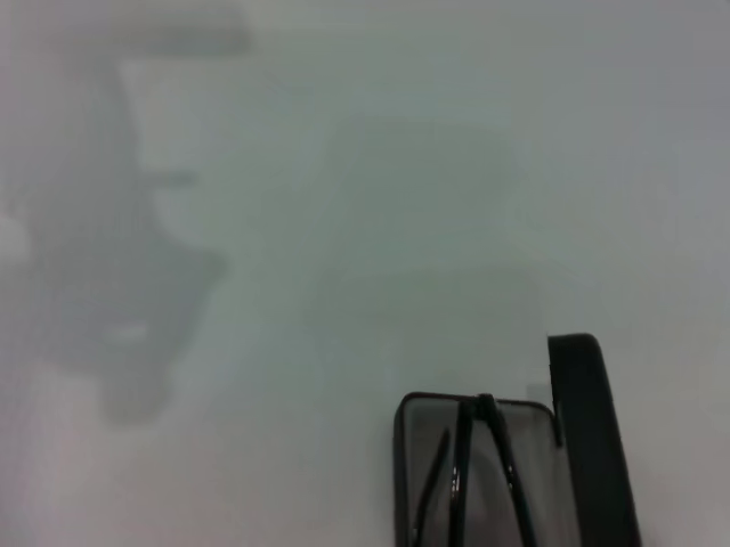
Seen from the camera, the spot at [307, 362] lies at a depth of 27 cm.
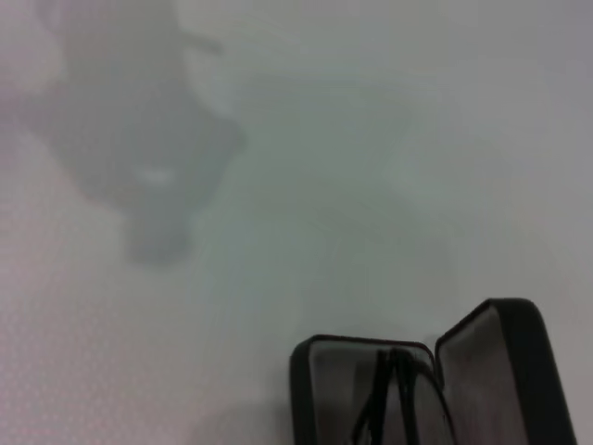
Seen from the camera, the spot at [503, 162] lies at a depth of 32 cm.
